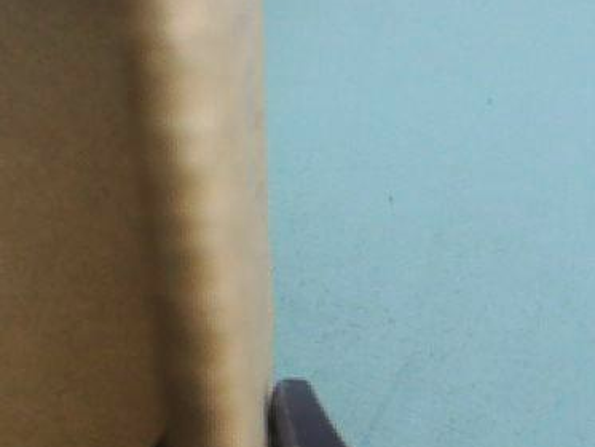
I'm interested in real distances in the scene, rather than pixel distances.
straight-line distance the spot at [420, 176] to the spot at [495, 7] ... 127mm
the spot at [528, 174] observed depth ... 457mm
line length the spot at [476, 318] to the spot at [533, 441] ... 66mm
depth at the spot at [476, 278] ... 432mm
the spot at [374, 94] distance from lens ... 468mm
